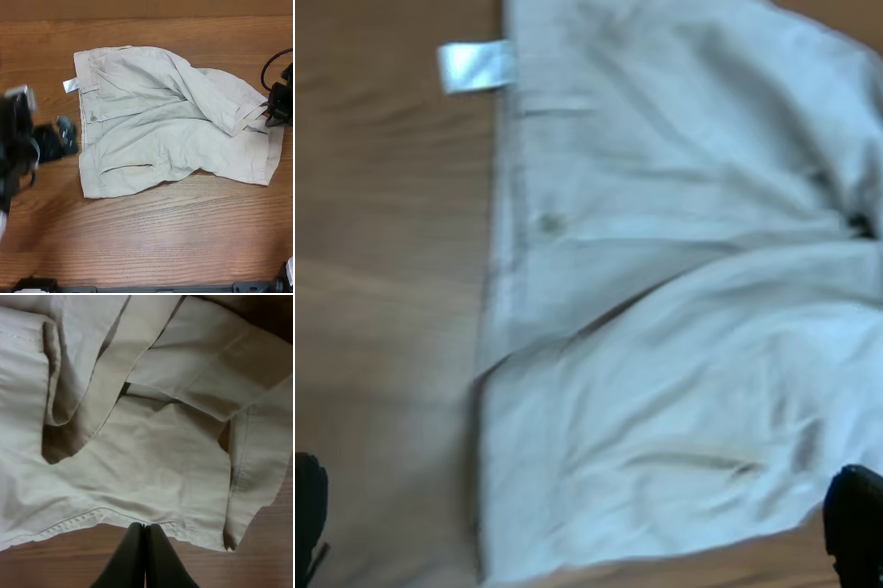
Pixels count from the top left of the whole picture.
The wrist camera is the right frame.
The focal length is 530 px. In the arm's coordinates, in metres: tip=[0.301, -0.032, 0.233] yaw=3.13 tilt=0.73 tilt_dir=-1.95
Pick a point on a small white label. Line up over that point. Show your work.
Small white label: pixel (477, 65)
Where the gripper would land: (453, 433)
Error right in the picture ≈ 0.000 m
Error up in the picture ≈ 0.251 m
Picture right, in the arm's axes = (cos(yaw), sin(yaw)) = (cos(3.13), sin(3.13)) = (-1.000, 0.012)
Picture up, in the arm's axes = (-sin(yaw), cos(yaw)) = (-0.012, -1.000)
Move = error right × picture right + error up × picture up = 0.000 × (-1.000, 0.012) + 0.251 × (-0.012, -1.000) = (-0.003, -0.251) m
Target = tip + move = (0.301, -0.032) + (-0.003, -0.251) = (0.298, -0.283) m
Length of the move = √((-0.003)² + (-0.251)²) = 0.251 m
Lined up before the move (within 0.02 m)? 0.251 ≥ 0.02, so no
